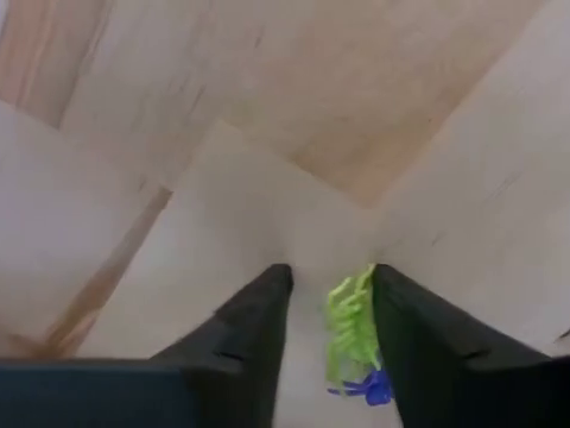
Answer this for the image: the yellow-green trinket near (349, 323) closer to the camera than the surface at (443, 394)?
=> no
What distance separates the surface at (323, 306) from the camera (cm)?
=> roughly 11.5 cm
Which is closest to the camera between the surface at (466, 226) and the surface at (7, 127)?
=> the surface at (7, 127)
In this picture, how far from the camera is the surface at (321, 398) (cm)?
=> roughly 13.3 cm
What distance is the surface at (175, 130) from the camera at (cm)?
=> roughly 8.7 cm
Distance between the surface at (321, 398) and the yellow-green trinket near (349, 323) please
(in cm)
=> roughly 3.7 cm
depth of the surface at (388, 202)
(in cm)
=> roughly 9.9 cm
